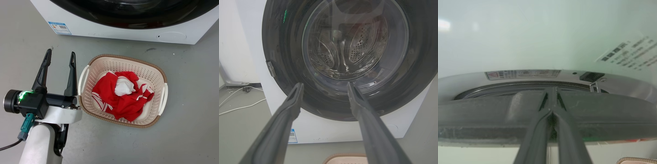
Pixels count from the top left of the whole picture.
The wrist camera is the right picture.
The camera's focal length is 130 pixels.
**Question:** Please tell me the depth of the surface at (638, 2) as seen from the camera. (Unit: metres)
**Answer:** 0.074 m

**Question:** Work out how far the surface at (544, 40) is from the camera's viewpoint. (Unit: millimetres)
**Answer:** 94 mm

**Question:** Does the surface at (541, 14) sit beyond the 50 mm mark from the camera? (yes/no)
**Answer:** yes

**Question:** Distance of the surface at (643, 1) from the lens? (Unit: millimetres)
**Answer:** 73 mm

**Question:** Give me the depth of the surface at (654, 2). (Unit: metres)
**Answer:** 0.075 m

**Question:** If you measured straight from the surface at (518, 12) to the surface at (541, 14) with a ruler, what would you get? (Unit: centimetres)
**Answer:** 1.3 cm

